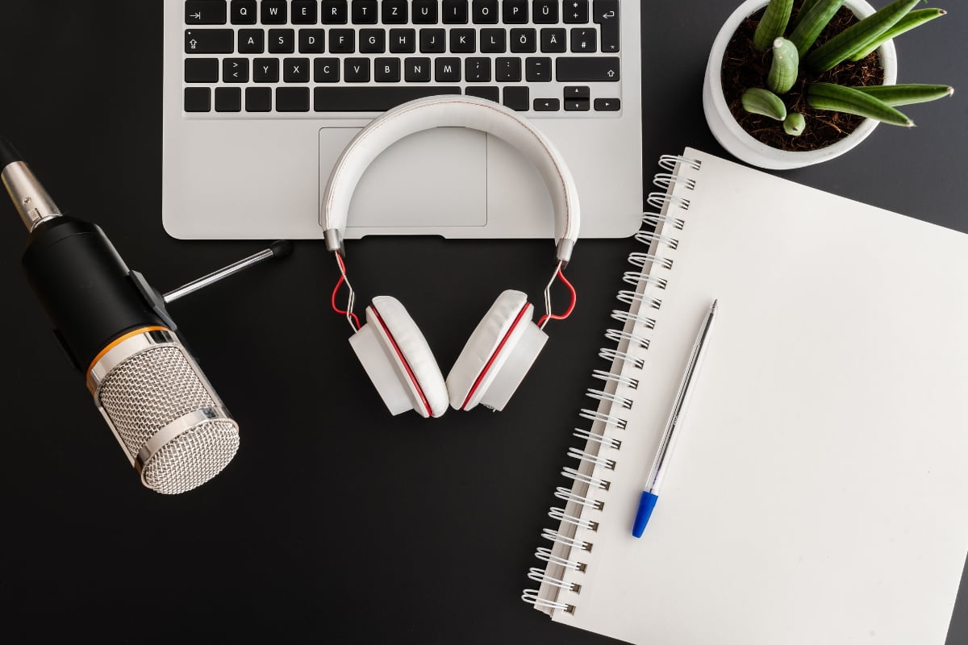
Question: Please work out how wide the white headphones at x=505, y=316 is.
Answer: 5.2 inches wide.

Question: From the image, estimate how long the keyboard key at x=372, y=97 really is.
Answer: Around 3.6 inches long.

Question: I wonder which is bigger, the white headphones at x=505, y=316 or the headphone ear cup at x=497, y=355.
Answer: The white headphones is bigger in reality.

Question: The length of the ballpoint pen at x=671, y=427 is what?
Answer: I'd put the ballpoint pen at x=671, y=427 at 6.0 inches.

